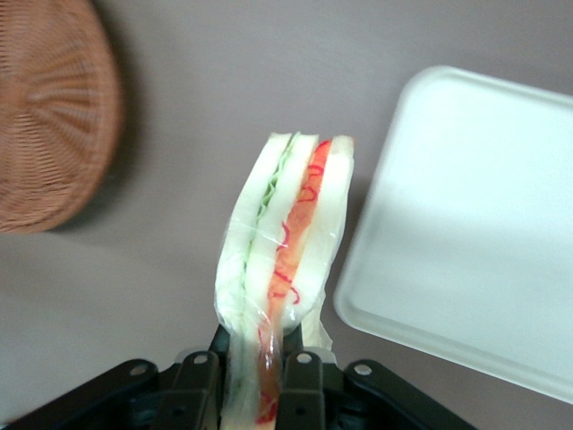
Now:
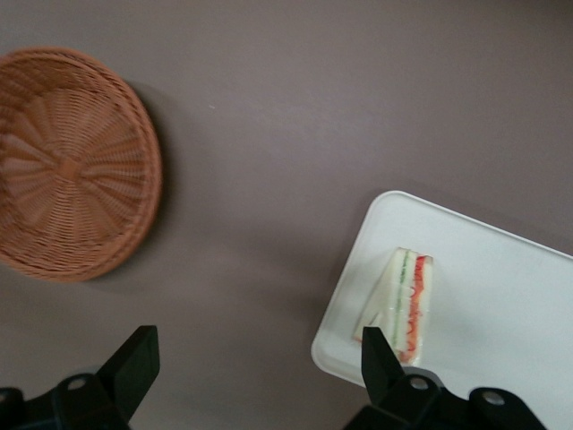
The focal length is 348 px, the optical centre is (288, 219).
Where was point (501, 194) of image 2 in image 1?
out of view
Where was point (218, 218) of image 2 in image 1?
[201, 138]
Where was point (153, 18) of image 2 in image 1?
out of view
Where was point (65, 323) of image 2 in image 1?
[50, 284]
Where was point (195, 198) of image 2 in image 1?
[169, 115]
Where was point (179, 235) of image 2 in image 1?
[156, 166]
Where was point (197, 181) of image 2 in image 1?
[168, 92]
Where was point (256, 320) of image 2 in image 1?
hidden
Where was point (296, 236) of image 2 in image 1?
hidden
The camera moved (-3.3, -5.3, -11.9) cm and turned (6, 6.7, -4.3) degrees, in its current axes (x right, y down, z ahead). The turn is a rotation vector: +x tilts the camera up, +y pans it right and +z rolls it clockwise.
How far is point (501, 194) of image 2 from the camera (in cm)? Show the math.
Match in image 1: out of view, so can't triangulate
Depth by eye ≈ 43.6 cm
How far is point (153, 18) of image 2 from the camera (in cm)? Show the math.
Match in image 1: out of view, so can't triangulate
Depth by eye ≈ 45.2 cm
